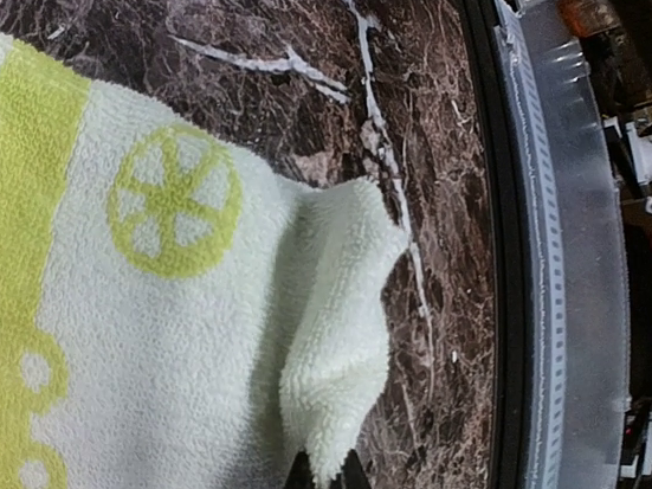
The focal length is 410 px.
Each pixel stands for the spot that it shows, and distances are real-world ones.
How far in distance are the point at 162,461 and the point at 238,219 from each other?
57mm

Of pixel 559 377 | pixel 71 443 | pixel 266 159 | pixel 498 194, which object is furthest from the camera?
pixel 559 377

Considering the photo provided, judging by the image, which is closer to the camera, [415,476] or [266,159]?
[266,159]

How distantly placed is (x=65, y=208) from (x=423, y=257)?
137mm

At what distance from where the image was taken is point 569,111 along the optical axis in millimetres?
406

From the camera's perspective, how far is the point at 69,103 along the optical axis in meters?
0.067

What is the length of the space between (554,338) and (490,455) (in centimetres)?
11.2

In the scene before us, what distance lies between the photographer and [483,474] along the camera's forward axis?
0.609 ft

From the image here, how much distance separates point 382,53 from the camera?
0.570 feet

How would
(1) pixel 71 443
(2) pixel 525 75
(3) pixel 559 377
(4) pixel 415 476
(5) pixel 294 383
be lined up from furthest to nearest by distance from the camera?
1. (2) pixel 525 75
2. (3) pixel 559 377
3. (4) pixel 415 476
4. (5) pixel 294 383
5. (1) pixel 71 443

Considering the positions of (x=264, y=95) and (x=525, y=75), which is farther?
(x=525, y=75)

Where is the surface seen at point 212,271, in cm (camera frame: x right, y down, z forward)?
(-2.4, 0.6, 8.5)

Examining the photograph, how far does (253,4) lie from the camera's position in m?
0.129

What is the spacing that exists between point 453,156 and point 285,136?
10.5 cm

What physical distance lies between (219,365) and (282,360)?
1.6 cm

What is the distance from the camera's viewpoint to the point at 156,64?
10.3cm

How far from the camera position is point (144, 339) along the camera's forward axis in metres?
0.075

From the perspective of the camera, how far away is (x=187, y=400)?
79mm

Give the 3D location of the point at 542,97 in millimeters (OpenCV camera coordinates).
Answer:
(203, -138, 328)

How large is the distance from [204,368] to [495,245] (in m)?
0.182

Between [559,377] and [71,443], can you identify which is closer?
[71,443]

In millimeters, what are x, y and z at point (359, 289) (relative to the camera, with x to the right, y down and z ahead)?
(8, 11, 96)

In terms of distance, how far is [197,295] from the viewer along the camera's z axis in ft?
0.271
